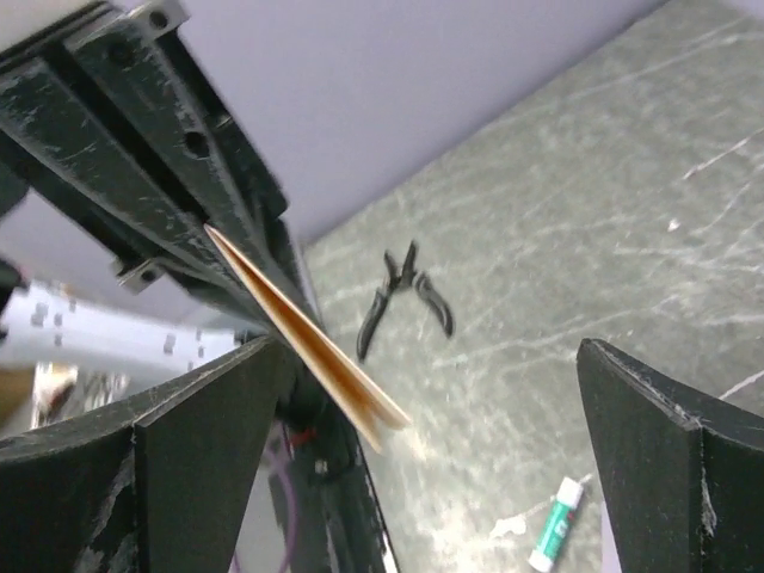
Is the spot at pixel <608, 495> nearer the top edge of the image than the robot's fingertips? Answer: no
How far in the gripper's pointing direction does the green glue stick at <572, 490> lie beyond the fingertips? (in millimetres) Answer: 78
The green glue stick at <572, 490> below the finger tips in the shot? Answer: yes
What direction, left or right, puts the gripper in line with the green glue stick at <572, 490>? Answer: right
